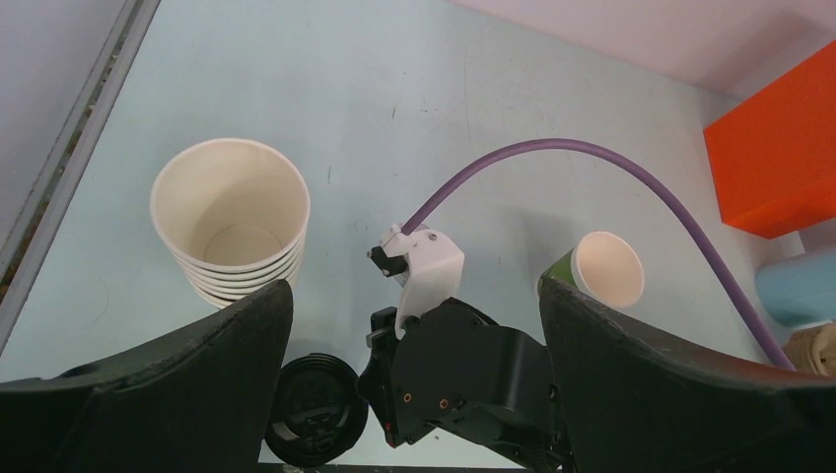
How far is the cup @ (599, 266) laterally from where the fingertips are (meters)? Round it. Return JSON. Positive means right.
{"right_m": 0.22}
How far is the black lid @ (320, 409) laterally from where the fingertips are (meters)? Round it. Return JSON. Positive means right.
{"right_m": -0.09}
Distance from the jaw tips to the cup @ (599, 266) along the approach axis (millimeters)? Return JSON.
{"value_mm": 217}
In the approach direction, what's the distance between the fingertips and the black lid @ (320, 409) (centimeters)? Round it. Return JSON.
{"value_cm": 5}
